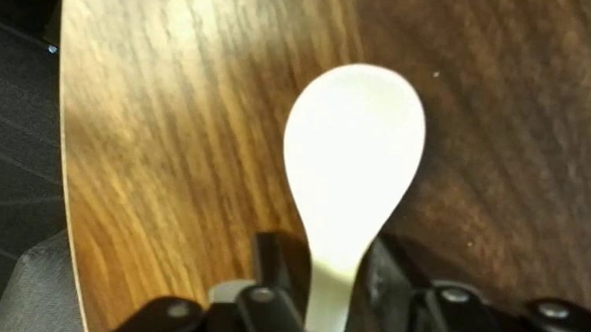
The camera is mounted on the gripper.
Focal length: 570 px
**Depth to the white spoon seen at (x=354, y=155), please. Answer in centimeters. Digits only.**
16.5

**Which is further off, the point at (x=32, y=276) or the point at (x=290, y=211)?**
point at (x=32, y=276)

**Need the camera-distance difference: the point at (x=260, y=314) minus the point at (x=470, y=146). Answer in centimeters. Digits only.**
-5.6

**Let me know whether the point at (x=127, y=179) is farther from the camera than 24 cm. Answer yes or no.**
no

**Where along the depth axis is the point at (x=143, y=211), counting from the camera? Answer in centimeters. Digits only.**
17.3

